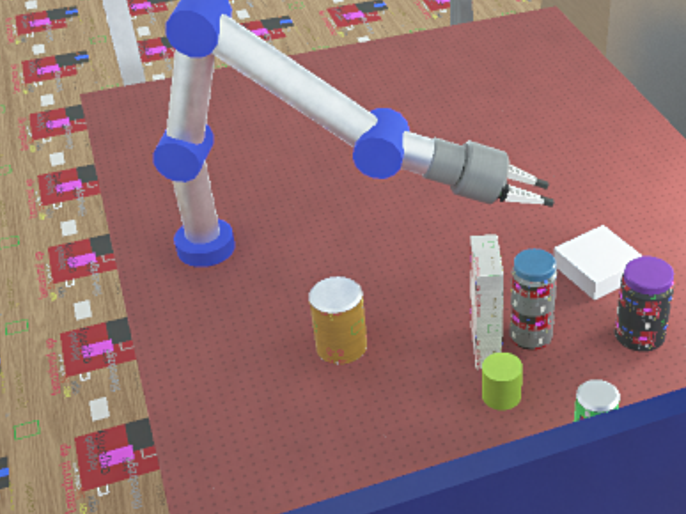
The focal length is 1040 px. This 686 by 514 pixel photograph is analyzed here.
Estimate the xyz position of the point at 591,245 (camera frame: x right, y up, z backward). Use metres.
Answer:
(0.390, 0.019, -1.603)

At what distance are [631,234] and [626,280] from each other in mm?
284

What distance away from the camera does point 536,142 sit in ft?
6.217

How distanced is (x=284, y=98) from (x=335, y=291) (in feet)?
0.902

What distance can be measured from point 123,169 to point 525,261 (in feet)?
2.727

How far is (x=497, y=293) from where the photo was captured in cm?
137.6

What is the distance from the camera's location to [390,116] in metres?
1.474

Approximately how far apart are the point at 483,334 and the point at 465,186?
0.214m

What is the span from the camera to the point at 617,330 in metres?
1.471

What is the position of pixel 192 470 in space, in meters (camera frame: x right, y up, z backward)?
(-0.194, -0.278, -1.380)

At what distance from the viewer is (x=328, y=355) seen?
1490 mm

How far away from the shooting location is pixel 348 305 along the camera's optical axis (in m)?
1.435

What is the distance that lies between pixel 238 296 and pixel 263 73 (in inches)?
14.51

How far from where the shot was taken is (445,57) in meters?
2.155

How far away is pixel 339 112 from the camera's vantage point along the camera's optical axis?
4.751ft

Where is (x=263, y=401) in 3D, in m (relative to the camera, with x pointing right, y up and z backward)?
(-0.109, -0.201, -1.461)

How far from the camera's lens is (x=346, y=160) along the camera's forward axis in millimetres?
1895

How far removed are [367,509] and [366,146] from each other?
0.855 meters
